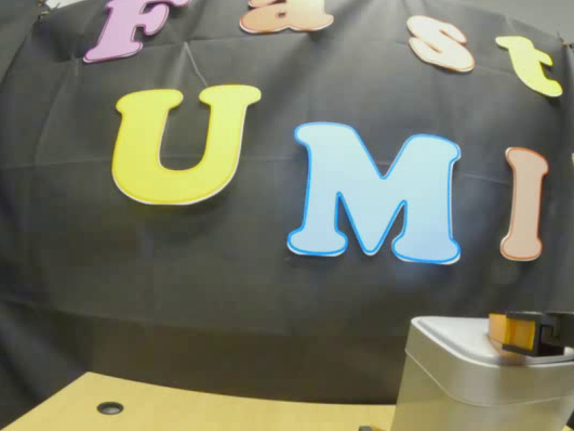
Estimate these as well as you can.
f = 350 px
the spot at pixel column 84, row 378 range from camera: 24.6 inches
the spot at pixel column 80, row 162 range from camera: 26.9 inches
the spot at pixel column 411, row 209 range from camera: 27.2 inches
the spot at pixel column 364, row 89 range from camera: 29.3 inches
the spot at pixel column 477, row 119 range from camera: 28.1 inches
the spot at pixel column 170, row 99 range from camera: 28.1 inches
